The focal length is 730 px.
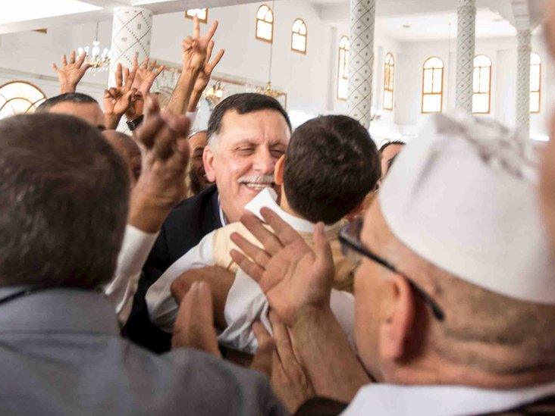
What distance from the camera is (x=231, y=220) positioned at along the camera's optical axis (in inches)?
102

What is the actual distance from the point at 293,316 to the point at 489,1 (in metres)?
16.3

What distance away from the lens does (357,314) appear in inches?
48.1

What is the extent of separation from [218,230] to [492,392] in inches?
45.7

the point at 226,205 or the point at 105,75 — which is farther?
the point at 105,75

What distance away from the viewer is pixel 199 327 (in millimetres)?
1517

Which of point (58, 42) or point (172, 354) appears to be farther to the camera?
point (58, 42)

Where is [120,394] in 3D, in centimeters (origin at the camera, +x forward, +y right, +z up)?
(103, -22, -26)

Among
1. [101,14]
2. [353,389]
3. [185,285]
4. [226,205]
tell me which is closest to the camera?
[353,389]

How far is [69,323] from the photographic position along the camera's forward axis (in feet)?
3.48

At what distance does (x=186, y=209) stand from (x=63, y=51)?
46.9 ft

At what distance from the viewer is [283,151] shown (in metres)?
2.72

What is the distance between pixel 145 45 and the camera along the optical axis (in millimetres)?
10397

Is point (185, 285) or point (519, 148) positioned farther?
point (185, 285)

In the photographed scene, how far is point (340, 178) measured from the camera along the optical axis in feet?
6.04

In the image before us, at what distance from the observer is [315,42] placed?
22.8 m

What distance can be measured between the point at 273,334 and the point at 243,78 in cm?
1884

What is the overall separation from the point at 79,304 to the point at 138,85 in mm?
2603

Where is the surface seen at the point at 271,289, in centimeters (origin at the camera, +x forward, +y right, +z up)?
(162, -1, -18)

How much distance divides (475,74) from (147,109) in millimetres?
26450

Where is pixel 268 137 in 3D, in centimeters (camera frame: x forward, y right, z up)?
(266, -3, 26)

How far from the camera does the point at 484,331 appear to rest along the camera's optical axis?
1.00 m

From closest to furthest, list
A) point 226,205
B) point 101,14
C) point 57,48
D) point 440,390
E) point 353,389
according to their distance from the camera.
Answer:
point 440,390 < point 353,389 < point 226,205 < point 101,14 < point 57,48
